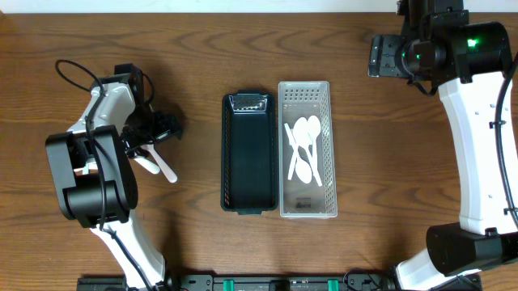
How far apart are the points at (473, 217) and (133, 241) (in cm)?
47.9
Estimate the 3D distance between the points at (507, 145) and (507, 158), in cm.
1.5
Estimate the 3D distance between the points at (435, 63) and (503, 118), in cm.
9.6
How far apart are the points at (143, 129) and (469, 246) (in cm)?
64.1
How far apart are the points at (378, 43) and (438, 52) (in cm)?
19.7
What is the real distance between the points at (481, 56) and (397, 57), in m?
0.17
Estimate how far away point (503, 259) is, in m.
0.46
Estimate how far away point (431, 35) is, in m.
0.45
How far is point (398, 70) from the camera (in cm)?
59.9
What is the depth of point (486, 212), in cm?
40.6
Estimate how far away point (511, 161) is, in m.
0.41
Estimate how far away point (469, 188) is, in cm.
43.4
